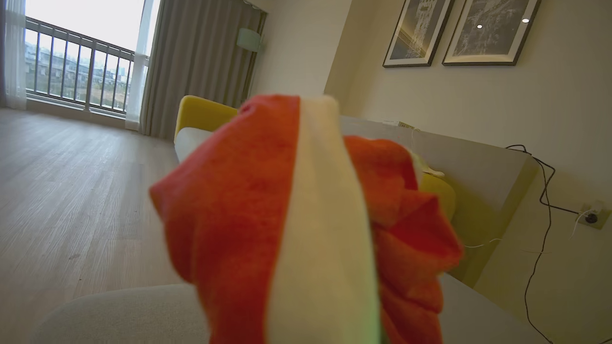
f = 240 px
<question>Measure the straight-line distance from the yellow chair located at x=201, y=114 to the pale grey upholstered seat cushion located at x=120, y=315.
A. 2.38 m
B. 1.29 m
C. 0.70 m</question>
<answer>A. 2.38 m</answer>
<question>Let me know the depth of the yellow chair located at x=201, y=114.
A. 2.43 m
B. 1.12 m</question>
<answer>A. 2.43 m</answer>
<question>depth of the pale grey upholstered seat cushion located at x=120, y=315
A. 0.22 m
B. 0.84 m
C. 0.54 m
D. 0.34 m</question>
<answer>D. 0.34 m</answer>
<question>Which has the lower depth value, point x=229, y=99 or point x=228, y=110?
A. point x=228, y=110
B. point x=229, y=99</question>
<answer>A. point x=228, y=110</answer>
